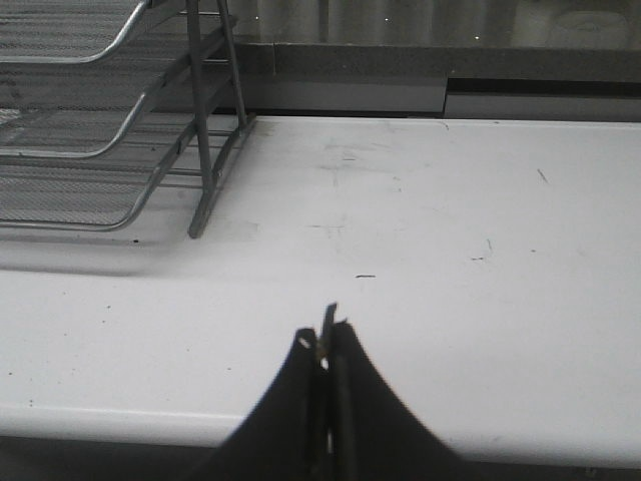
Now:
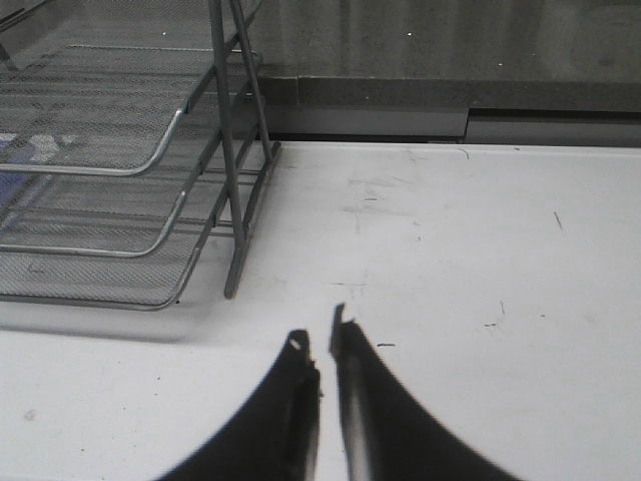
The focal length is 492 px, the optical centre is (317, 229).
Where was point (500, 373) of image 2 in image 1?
[491, 299]
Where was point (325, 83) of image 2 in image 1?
[301, 50]
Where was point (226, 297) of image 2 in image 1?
[191, 236]
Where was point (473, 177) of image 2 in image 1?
[453, 143]
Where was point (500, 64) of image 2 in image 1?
[477, 37]
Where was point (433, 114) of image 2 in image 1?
[411, 86]
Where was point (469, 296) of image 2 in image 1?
[454, 235]
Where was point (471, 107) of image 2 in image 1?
[449, 77]
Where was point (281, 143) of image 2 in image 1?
[257, 117]
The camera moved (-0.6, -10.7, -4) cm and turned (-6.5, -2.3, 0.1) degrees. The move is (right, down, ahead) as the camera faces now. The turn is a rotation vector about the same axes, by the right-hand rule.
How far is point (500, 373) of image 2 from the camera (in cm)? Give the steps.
Same point in image 1: (491, 299)
Lens distortion: small
Without the rotation = (491, 299) rotated by (6.5, 2.3, -0.1) degrees = (512, 243)
Disparity in y = 243 - 373 = -130 px
Pixels from centre = 243 - 229 = 14 px
Depth = (focal length * move down - pixels from centre * move ahead) / disparity = (492 * (-10.7) - 14 * (-4)) / (-130) = (-5264.4 - (-56)) / (-130) = -5208.4 / (-130) = 40.1 cm
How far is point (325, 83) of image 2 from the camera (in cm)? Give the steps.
Same point in image 1: (301, 50)
Lens distortion: small
Without the rotation = (301, 50) rotated by (6.5, 2.3, -0.1) degrees = (320, -16)
Disparity in y = -16 - 83 = -99 px
Pixels from centre = -16 - 229 = -245 px
Depth = (focal length * move down - pixels from centre * move ahead) / disparity = (492 * (-10.7) - (-245) * (-4)) / (-99) = (-5264.4 - 980) / (-99) = -6244.4 / (-99) = 63.1 cm
